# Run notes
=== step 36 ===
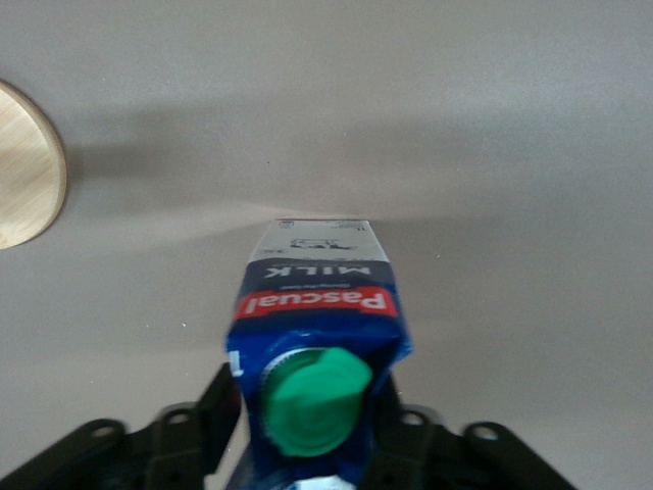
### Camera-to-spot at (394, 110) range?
Roughly 28.8 cm.

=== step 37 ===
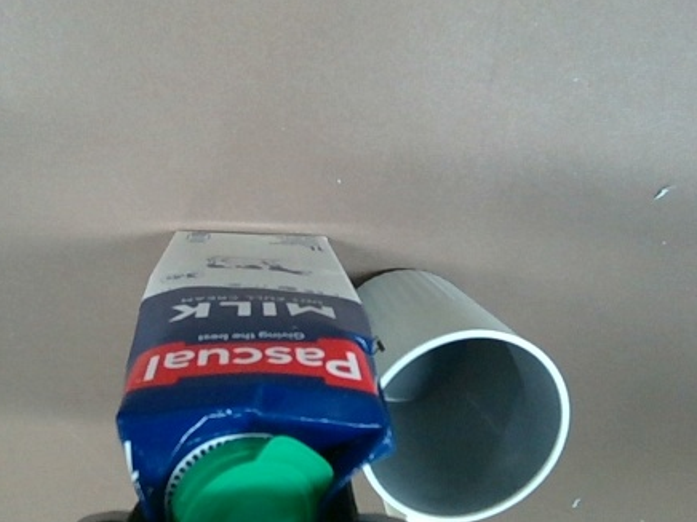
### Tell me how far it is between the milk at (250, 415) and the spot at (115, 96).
Roughly 20.4 cm.

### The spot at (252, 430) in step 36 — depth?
Roughly 12.8 cm.

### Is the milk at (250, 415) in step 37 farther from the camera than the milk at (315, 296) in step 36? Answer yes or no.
No.

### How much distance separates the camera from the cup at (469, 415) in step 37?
Roughly 29.5 cm.

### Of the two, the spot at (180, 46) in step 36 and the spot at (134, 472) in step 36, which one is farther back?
The spot at (180, 46) in step 36.

